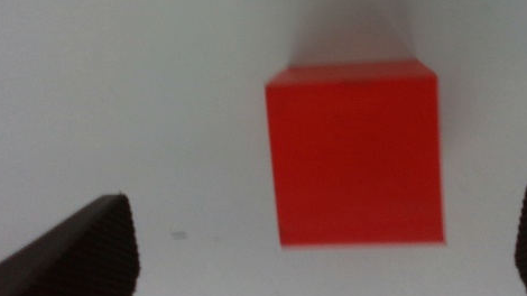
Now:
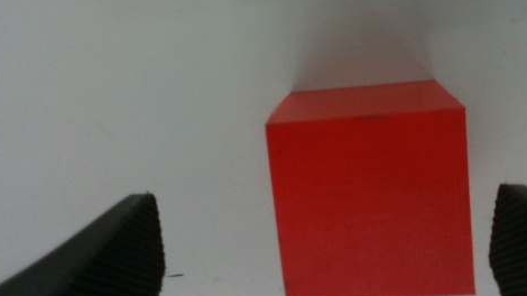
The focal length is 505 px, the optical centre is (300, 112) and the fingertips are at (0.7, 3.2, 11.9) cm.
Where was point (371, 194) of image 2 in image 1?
[356, 153]
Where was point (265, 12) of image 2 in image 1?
out of view
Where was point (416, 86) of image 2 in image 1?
[398, 63]
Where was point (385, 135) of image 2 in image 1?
[367, 99]
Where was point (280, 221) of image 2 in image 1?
[277, 177]
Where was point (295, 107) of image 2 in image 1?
[290, 76]
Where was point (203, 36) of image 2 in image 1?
[209, 12]
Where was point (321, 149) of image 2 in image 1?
[312, 111]
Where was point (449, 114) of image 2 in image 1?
[423, 81]
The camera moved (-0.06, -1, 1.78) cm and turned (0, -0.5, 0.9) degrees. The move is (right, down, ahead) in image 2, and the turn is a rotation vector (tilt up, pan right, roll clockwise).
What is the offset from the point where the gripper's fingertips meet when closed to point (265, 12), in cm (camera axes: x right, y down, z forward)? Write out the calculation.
Match in image 1: out of view, so can't triangulate
Depth by eye: about 16.9 cm
Right of the camera = (x - centre x) * depth / focal length = (265 - 300) * 16.9 / 505 = -1.2 cm
Down from the camera = (y - centre y) * depth / focal length = (12 - 112) * 16.9 / 505 = -3.3 cm
Offset = (right, down, depth) - fingertips = (-1.2, -3.3, 16.9) - (0.7, 3.2, 11.9) = (-1.9, -6.5, 5.0) cm
Between the fingers? no
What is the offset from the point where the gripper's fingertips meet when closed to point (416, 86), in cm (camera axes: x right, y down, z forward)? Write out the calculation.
Match in image 1: (398, 63)
Lens distortion: small
With the camera's turn undone = (398, 63) rotated by (0, 0.5, -0.9) degrees = (402, 61)
Parallax in y = 61 - 86 = -25 px
Pixels from centre = 61 - 112 = -51 px
Depth = (focal length * move down - pixels from centre * move ahead) / parallax = (505 * (-1) - (-51) * 1.78) / (-25) = (-505 - (-90.78)) / (-25) = -414.22 / (-25) = 16.6 cm
Right of the camera = (x - centre x) * depth / focal length = (416 - 300) * 16.6 / 505 = 3.8 cm
Down from the camera = (y - centre y) * depth / focal length = (86 - 112) * 16.6 / 505 = -0.9 cm
Offset = (right, down, depth) - fingertips = (3.8, -0.9, 16.6) - (0.7, 3.2, 11.9) = (3.1, -4.1, 4.7) cm
Between the fingers? no
